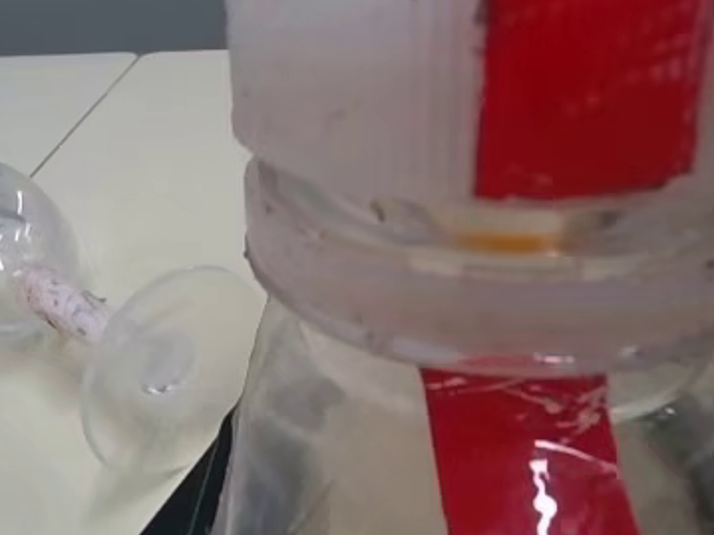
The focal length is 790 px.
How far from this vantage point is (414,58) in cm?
6.8

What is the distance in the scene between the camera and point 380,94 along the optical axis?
70 millimetres

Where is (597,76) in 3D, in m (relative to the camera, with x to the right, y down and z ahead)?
(0.020, -0.016, 0.066)

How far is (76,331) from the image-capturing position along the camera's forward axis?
0.801ft

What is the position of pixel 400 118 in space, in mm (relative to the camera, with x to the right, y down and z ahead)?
(4, -13, 70)

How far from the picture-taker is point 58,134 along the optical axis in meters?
0.462

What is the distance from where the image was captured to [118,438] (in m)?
0.237

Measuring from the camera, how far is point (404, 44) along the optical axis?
0.067 metres

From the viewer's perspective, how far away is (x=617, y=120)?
0.219 feet

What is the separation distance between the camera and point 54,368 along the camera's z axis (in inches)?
11.23

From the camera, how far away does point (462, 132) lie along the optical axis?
6.9 centimetres

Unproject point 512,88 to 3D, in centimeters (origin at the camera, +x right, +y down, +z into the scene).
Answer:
(1.3, -1.5, 6.7)

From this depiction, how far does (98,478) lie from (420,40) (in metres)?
0.213
